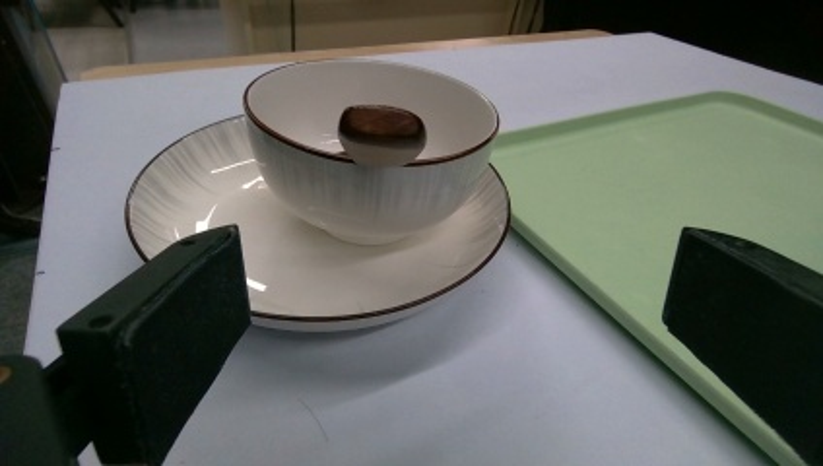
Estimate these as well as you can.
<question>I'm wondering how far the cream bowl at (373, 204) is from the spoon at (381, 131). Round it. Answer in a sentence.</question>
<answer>The distance of the spoon at (381, 131) from the cream bowl at (373, 204) is about 4 cm.</answer>
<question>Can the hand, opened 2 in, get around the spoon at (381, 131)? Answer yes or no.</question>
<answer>Yes</answer>
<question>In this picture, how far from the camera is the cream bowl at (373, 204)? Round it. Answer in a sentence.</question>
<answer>The camera is separated from the cream bowl at (373, 204) by 17 cm.</answer>
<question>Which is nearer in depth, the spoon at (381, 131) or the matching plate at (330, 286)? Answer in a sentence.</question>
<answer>Weighing the spoon at (381, 131) against the matching plate at (330, 286) for camera distance, the nearer is the spoon.</answer>
